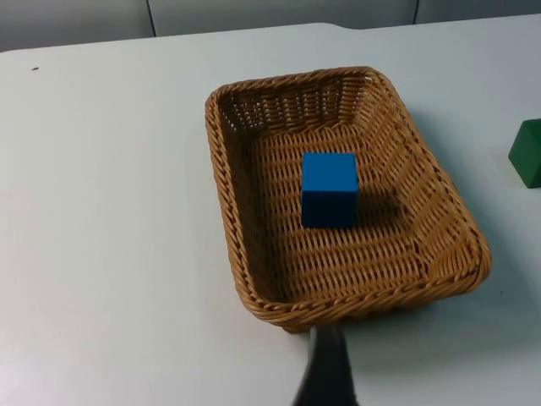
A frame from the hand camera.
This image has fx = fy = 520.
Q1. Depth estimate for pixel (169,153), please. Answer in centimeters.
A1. roughly 59.7cm

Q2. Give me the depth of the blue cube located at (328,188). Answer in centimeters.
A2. roughly 45.9cm

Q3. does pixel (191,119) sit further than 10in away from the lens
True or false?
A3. true

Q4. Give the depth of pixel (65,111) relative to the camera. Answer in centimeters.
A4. roughly 65.7cm

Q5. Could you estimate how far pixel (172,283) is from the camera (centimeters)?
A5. roughly 47.8cm

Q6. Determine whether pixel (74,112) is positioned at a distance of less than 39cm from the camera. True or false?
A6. false

